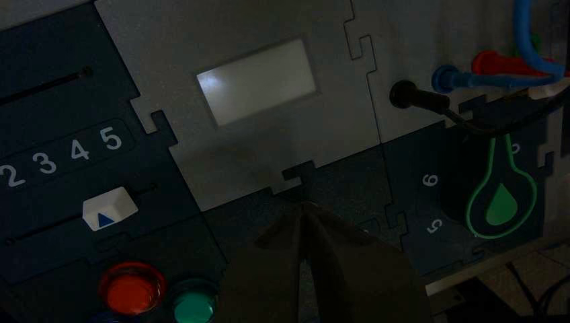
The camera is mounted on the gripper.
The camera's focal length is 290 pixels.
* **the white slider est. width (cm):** 1.4
